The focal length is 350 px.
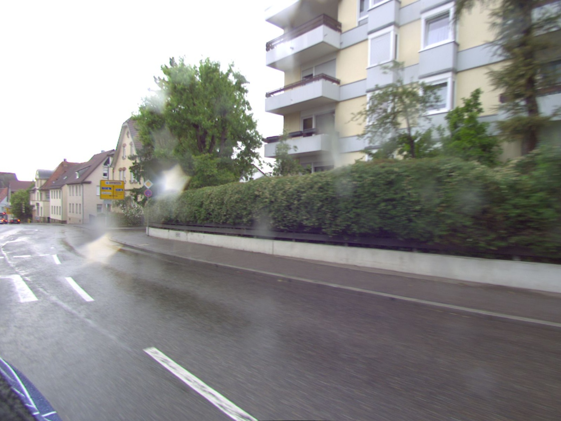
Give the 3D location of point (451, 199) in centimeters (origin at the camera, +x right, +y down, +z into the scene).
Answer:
(330, -21, 660)

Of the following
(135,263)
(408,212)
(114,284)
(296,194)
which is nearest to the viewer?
(408,212)

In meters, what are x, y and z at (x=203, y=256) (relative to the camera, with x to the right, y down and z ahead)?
(-2.77, 1.61, 12.83)

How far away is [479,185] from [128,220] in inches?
1778

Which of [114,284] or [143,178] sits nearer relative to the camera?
[143,178]

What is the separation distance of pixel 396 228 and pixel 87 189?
6229 centimetres

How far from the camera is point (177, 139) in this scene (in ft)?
71.1

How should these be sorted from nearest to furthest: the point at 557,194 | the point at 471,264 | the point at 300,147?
the point at 557,194 → the point at 471,264 → the point at 300,147

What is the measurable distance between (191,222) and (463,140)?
1137cm

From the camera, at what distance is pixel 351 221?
852 cm

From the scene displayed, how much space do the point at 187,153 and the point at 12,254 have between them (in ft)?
28.2

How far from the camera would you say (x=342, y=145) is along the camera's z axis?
18.7 metres

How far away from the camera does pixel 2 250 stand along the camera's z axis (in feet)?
55.3

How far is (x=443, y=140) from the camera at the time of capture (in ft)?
44.6

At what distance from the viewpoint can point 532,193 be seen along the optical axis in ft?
18.6

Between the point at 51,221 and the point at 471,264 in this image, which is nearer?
the point at 471,264

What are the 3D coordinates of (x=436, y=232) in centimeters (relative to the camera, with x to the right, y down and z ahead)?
(315, 43, 693)

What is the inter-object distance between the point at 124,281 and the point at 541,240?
41251 millimetres

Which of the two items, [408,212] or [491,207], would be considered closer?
[491,207]

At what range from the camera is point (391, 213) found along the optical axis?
762cm

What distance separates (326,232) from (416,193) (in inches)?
118

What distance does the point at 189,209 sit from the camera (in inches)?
621

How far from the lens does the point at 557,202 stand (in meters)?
5.31
